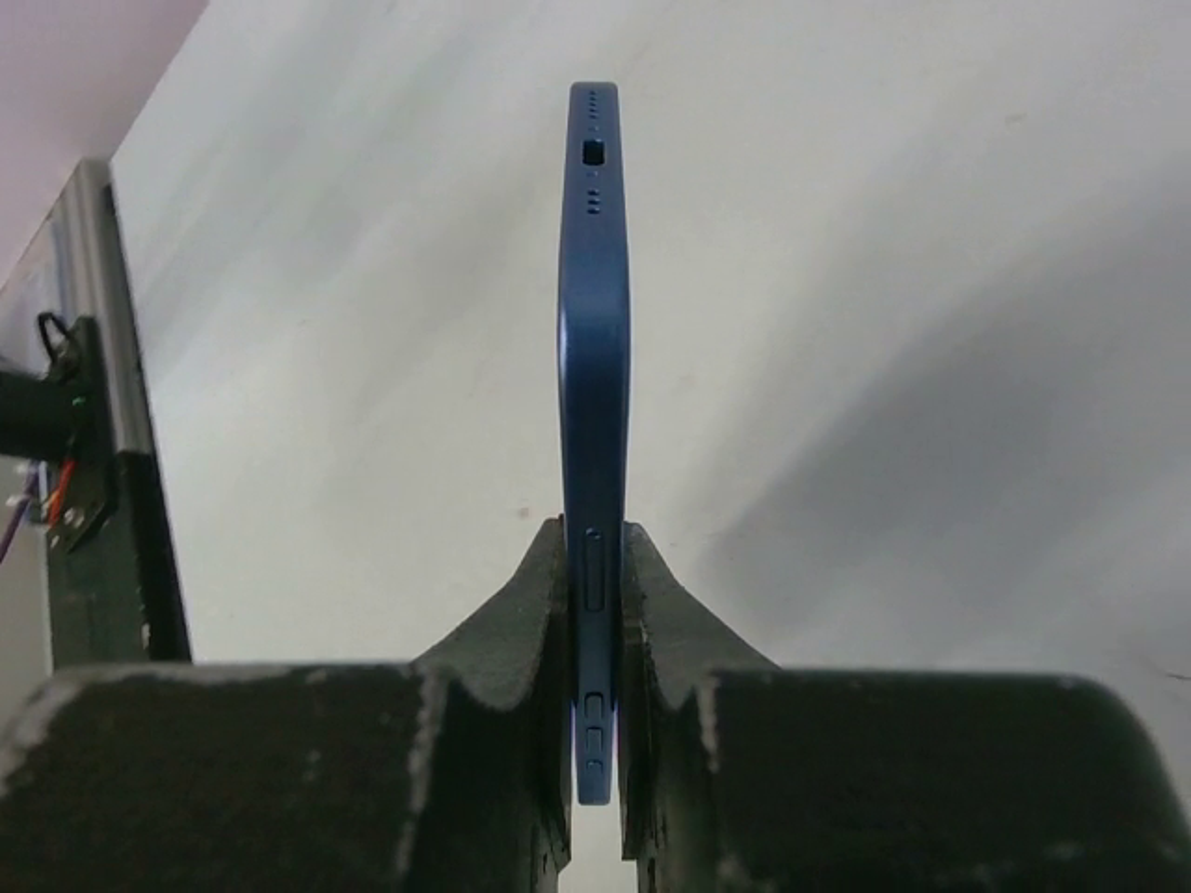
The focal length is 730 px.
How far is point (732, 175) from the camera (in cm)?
27.6
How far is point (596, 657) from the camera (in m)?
0.109
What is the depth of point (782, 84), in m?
0.272
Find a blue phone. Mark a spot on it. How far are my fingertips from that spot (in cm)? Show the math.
Where the fingertips would meet: at (598, 533), depth: about 14.9 cm
Blue phone: at (592, 255), depth: about 8.6 cm
Ahead = object depth - fingertip depth = 8.6 - 14.9 = -6.3 cm
Right of the fingertips: about 0.0 cm
Down from the fingertips: about -4.0 cm
Straight-line distance = sqrt(ahead^2 + right^2 + down^2) = sqrt((-6.3)^2 + 0.0^2 + (-4.0)^2) = 7.5 cm
